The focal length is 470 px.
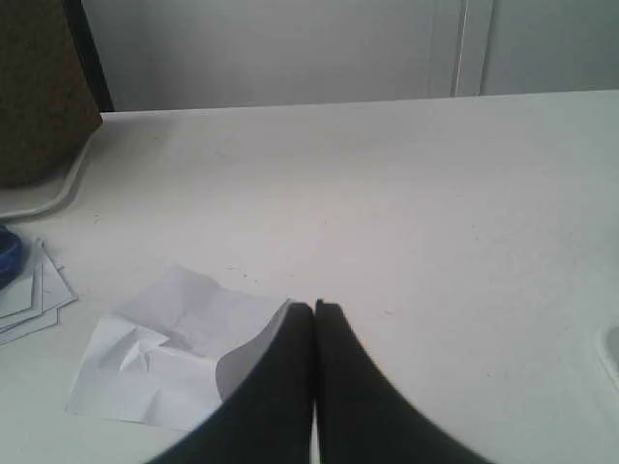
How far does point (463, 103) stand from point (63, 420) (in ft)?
1.99

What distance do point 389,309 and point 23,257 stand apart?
32.9 cm

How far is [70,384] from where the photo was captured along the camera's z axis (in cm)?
31.9

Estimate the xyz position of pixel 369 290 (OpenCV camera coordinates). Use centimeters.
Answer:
(4.9, 6.3, 37.8)

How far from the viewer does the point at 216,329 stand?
34.1cm

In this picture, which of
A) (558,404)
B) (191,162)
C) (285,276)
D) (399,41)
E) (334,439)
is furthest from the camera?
(399,41)

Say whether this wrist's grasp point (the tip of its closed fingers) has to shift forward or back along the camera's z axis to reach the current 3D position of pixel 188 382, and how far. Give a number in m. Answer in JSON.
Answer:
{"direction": "forward", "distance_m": 0.174}

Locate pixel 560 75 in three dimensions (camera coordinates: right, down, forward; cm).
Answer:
(57.7, -30.9, 110.1)

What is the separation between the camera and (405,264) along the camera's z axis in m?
0.40

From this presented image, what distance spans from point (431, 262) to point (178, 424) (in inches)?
9.10

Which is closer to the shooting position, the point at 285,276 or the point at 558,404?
the point at 558,404

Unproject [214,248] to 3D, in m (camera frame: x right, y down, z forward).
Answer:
(-0.086, 0.035, 0.436)

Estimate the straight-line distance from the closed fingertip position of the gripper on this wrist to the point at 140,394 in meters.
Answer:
0.23

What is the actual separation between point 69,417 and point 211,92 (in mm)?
941

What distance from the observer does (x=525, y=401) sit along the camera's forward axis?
0.948 feet

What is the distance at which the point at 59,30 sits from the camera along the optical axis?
532 mm

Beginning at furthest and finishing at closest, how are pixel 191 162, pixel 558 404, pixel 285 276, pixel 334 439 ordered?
pixel 191 162, pixel 285 276, pixel 558 404, pixel 334 439

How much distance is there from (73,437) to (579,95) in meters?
0.73

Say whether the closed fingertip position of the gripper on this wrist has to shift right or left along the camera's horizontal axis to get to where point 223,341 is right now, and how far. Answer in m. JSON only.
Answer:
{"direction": "left", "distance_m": 0.059}

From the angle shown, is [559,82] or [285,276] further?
[559,82]

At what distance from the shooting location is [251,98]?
114.6 centimetres

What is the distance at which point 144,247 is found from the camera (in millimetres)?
443

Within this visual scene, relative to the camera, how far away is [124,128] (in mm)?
679

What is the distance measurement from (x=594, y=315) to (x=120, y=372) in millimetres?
331

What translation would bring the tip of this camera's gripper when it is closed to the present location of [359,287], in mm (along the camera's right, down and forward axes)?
(39, 30, 261)

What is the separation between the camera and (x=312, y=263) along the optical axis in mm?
409

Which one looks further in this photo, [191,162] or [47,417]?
[191,162]
